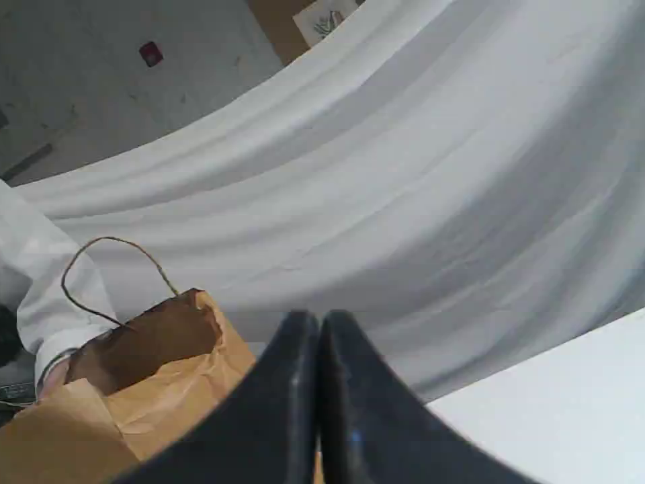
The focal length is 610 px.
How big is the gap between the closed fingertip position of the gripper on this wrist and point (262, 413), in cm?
4.4

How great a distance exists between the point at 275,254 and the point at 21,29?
15.748ft

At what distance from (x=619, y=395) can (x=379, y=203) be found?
2.458ft

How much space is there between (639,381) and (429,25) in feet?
2.491

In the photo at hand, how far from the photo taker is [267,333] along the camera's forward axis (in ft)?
4.551

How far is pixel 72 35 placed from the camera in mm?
4979

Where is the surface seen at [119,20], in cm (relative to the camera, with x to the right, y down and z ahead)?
(-166.3, -181.1, 490.0)

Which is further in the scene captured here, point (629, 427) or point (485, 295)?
point (485, 295)

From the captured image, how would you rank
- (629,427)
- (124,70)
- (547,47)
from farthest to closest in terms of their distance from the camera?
(124,70) → (547,47) → (629,427)

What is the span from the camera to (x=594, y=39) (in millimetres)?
1186

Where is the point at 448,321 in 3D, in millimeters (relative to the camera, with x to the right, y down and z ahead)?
(285, 179, 1403)

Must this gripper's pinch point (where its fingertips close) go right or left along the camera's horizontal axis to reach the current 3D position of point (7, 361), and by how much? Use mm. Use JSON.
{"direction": "left", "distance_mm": 476}

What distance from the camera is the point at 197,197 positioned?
1384 mm

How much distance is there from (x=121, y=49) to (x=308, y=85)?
425.5cm

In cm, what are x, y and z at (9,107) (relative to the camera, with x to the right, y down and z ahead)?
(-272.3, -116.6, 525.7)

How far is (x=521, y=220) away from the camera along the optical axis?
1.325 m

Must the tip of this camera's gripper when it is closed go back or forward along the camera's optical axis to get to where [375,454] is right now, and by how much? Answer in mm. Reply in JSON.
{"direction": "back", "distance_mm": 54}

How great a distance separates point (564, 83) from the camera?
47.70 inches

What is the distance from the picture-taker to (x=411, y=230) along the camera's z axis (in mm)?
1280

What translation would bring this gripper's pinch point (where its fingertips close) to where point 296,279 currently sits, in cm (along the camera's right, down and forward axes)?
(-5.5, 6.0, 120.3)

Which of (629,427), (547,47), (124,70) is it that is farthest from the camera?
(124,70)

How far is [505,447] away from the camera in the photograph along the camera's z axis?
599 mm

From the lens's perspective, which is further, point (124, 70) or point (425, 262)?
point (124, 70)

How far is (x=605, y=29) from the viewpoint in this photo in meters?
1.181

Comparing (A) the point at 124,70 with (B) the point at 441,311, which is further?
(A) the point at 124,70

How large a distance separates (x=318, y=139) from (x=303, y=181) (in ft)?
0.359

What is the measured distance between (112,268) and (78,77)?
4179mm
